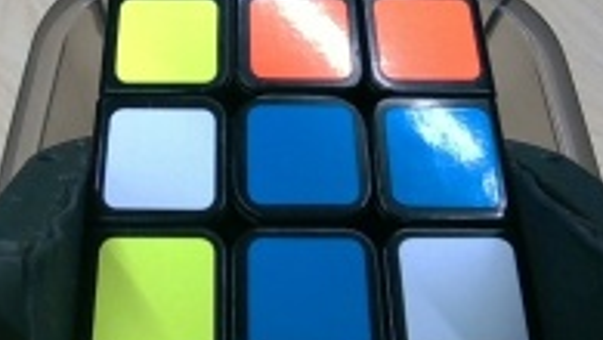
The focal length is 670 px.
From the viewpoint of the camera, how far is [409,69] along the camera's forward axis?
0.099 meters

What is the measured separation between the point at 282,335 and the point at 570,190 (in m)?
0.040

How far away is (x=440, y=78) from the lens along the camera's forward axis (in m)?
0.099

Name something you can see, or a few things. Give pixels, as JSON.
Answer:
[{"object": "clear plastic container", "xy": [521, 47]}]

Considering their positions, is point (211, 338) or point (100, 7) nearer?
point (211, 338)

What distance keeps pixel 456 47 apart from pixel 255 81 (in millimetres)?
31

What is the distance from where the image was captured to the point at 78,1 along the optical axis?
0.209 m

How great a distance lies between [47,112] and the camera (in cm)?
19.0

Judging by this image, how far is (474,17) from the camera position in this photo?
106 millimetres

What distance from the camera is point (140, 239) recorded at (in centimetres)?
8.5

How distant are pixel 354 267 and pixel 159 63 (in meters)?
0.039

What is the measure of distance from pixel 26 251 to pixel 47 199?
0.013 meters

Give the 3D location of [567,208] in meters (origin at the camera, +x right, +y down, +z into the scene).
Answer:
(0.031, 0.004, 0.083)

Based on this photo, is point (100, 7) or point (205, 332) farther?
point (100, 7)

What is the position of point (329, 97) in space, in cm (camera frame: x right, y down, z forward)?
(0.4, -1.0, 9.6)

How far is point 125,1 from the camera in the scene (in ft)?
0.326

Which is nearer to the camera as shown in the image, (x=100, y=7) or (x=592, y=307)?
(x=592, y=307)

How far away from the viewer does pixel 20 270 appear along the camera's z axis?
0.210 ft
